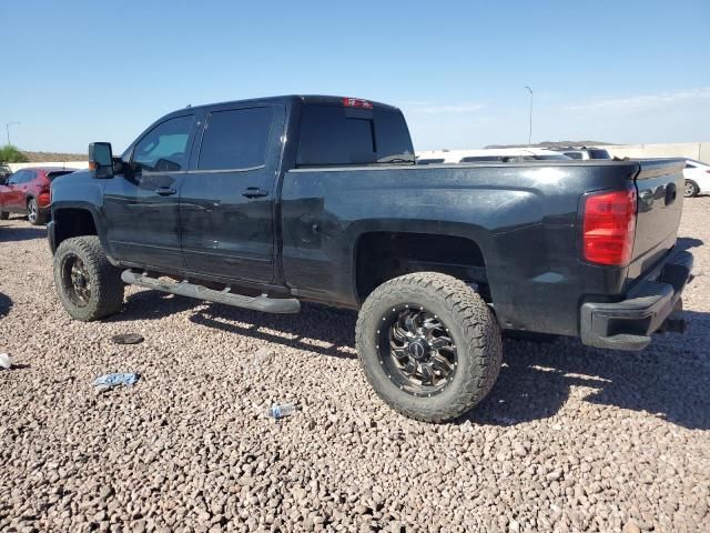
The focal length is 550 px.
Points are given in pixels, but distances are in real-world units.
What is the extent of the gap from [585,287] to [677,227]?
5.55 ft

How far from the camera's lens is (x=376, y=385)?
3.47m

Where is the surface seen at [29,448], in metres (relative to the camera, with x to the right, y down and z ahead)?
(-1.82, 1.01, 3.07)

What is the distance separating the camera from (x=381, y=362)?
345 cm

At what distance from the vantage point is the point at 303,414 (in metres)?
3.45

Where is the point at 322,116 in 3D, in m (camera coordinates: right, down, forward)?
(-0.25, -1.14, 4.18)

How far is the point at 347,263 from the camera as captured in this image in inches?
139

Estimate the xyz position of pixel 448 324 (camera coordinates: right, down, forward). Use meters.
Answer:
(0.53, 0.33, 3.12)

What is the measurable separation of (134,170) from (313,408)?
2914 millimetres

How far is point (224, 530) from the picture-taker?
2387mm

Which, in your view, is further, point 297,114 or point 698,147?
point 698,147

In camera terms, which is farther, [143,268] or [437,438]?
[143,268]

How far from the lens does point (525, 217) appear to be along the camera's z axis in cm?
282

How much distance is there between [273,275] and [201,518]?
6.12 ft

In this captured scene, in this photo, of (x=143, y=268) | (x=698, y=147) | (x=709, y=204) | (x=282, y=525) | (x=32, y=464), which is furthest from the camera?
(x=698, y=147)

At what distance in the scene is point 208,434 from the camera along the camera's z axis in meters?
3.19

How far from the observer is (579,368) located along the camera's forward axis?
13.3 feet

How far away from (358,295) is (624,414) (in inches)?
70.6

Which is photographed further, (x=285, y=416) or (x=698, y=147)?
(x=698, y=147)

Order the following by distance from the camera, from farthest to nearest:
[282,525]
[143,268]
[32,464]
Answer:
[143,268] → [32,464] → [282,525]

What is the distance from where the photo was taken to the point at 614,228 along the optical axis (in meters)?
2.65

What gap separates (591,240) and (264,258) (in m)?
2.22

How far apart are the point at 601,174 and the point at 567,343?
7.32ft
